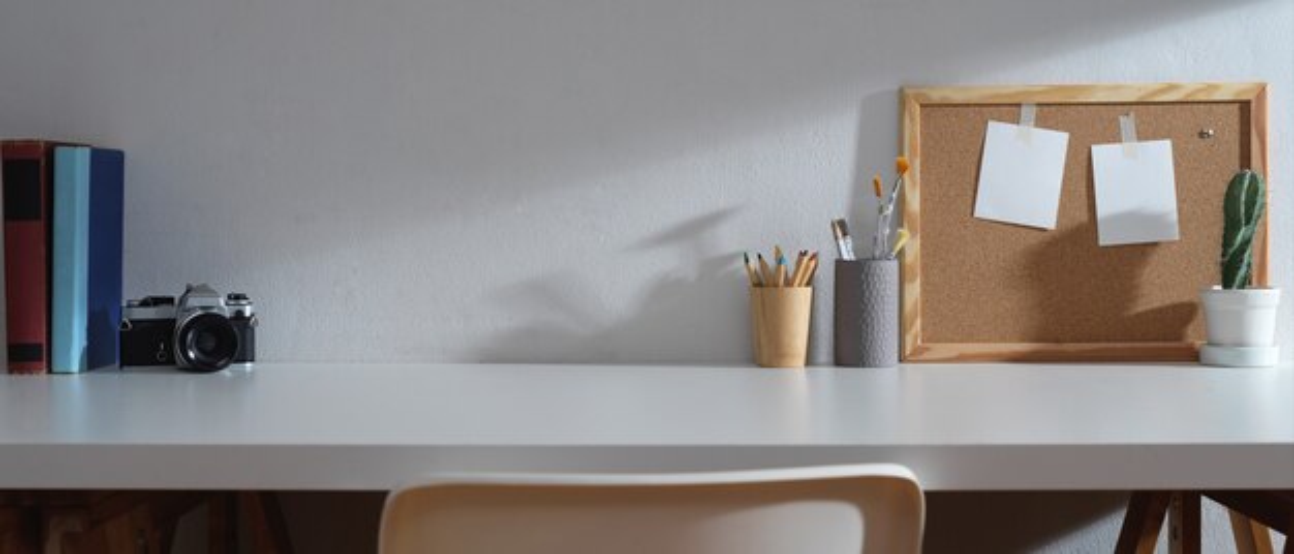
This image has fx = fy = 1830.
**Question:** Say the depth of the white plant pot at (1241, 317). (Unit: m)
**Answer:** ~1.945 m

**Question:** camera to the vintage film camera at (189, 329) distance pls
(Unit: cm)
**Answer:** ~192.4 cm

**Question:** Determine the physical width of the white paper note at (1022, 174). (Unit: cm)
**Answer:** ~9.0 cm

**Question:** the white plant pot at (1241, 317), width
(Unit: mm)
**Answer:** ~73 mm

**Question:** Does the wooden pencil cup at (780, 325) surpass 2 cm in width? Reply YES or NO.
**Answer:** YES

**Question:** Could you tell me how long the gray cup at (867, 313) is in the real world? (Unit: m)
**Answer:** ~0.113 m

